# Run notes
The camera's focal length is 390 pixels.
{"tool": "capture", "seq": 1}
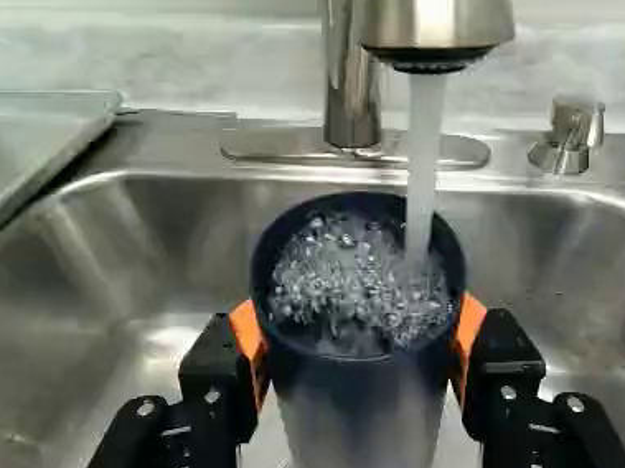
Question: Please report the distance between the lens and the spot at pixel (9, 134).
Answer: 18.0 in

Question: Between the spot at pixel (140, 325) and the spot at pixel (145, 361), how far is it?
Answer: 1.6 in

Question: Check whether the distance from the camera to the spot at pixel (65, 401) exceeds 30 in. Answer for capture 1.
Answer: no

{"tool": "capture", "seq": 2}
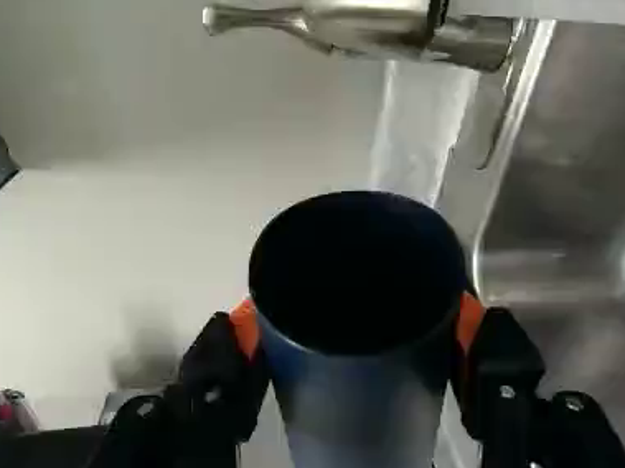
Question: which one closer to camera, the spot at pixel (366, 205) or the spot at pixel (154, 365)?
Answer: the spot at pixel (366, 205)

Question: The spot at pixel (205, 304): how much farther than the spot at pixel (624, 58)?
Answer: 14.3 in

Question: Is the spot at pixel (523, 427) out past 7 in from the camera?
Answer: no

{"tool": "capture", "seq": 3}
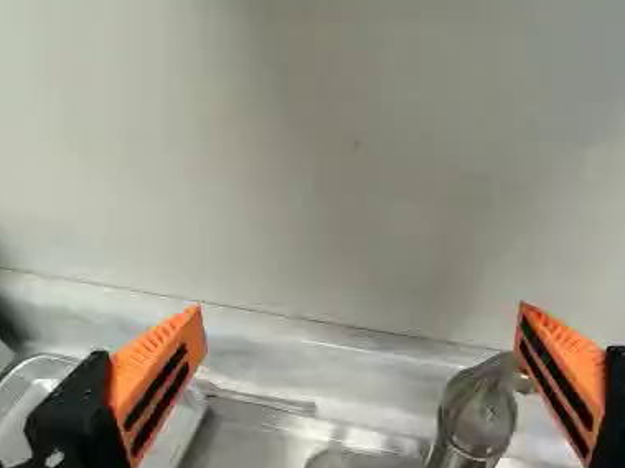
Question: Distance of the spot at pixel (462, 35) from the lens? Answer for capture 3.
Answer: 8.1 in

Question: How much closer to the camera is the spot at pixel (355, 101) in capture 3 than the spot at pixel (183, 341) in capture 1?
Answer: 8.7 in

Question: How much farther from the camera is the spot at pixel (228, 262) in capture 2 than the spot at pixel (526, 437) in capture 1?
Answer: 20.3 in

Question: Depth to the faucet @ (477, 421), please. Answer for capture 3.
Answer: 9.3 in

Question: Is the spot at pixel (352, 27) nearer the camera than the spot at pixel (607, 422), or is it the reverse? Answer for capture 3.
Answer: the spot at pixel (607, 422)

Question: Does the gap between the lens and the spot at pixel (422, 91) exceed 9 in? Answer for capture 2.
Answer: yes

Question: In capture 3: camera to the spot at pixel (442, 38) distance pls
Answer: 8.2 in

